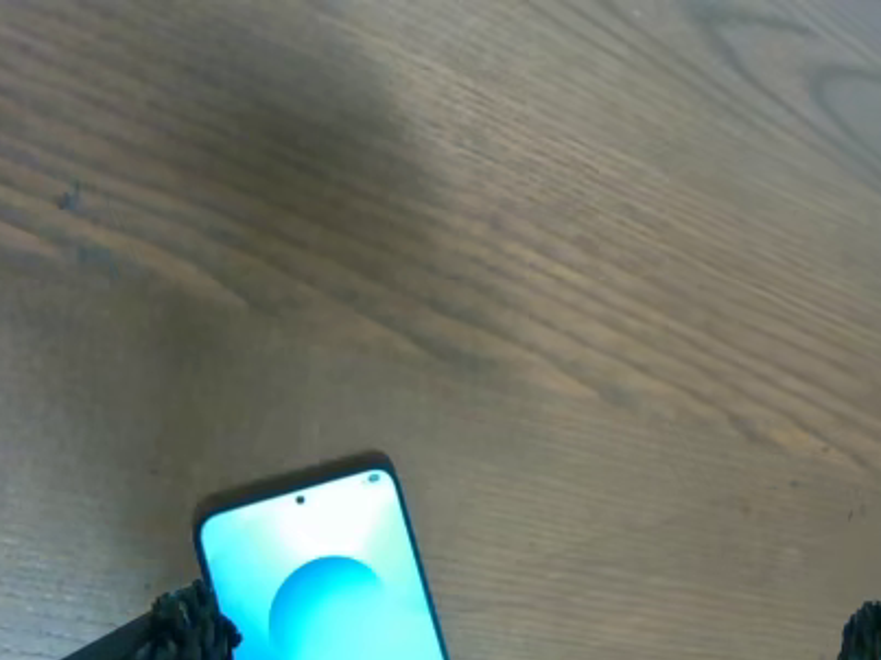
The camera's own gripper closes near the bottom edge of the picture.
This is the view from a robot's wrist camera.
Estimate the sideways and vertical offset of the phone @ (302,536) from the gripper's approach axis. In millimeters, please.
left 84mm, down 89mm
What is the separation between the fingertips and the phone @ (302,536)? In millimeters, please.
185mm
